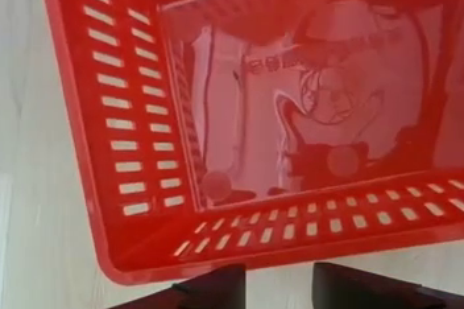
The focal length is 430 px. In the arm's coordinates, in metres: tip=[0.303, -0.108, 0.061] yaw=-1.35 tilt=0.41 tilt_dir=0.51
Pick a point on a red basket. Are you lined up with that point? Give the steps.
Red basket: pixel (338, 119)
Spot straight below the gripper: (280, 268)
Gap right in the picture ≈ 0.023 m
Gap up in the picture ≈ 0.059 m
Picture right, in the arm's axes = (cos(yaw), sin(yaw)) = (cos(-1.35), sin(-1.35)) = (0.219, -0.976)
Picture up, in the arm's axes = (-sin(yaw), cos(yaw)) = (0.976, 0.219)
Move = gap right × picture right + gap up × picture up = 0.023 × (0.219, -0.976) + 0.059 × (0.976, 0.219) = (0.063, -0.010) m
New position = tip + move = (0.303, -0.108) + (0.063, -0.010) = (0.366, -0.118) m
Distance to move = √(0.063² + (-0.010)²) = 0.064 m
Lined up (within 0.02 m)? 0.064 ≥ 0.02, so no
